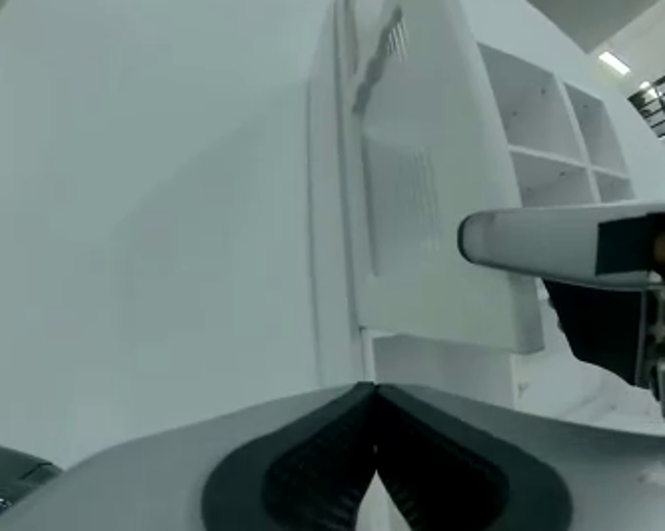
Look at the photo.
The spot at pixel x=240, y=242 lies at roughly 634 mm from the camera.
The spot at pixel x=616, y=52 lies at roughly 2839 mm from the camera.
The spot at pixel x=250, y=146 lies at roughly 664 mm from the camera.
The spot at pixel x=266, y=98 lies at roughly 687 mm from the camera.
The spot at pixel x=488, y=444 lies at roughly 61 mm from the camera.
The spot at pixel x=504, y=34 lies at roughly 971 mm from the camera.
